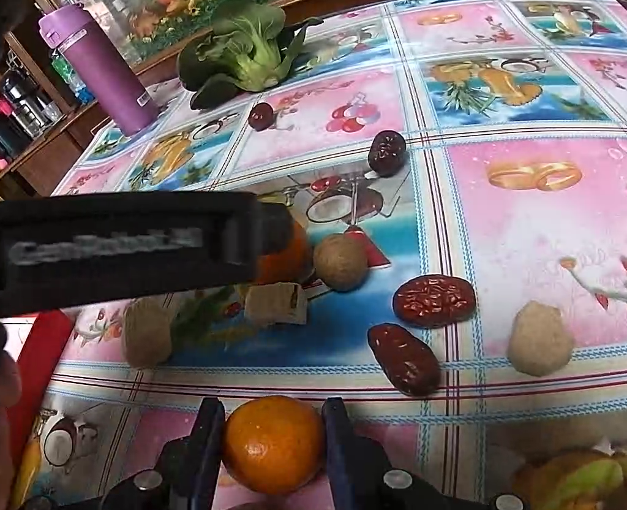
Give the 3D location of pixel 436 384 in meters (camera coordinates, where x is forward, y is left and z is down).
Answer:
(0.111, -0.040, 0.040)

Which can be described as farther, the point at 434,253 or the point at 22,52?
the point at 22,52

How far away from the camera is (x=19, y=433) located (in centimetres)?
15.6

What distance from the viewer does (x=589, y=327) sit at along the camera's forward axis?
0.360ft

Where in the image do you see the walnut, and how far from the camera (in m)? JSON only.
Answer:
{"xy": [341, 262], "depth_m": 0.148}

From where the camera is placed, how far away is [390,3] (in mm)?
415

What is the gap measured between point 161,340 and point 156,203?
0.113 m

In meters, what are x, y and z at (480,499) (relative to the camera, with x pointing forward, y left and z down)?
(0.088, -0.053, 0.070)

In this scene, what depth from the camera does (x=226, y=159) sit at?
0.284m

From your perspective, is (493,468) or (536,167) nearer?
(493,468)

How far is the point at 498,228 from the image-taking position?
0.153 metres

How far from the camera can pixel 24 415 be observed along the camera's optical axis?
0.163 m

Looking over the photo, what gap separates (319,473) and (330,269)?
0.252ft

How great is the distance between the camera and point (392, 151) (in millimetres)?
189

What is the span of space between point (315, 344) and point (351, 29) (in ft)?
1.330

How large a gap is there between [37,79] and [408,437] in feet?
5.713

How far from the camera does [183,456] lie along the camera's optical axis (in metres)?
0.080

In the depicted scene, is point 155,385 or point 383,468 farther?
point 155,385

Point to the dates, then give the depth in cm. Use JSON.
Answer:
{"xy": [433, 301], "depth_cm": 12.7}
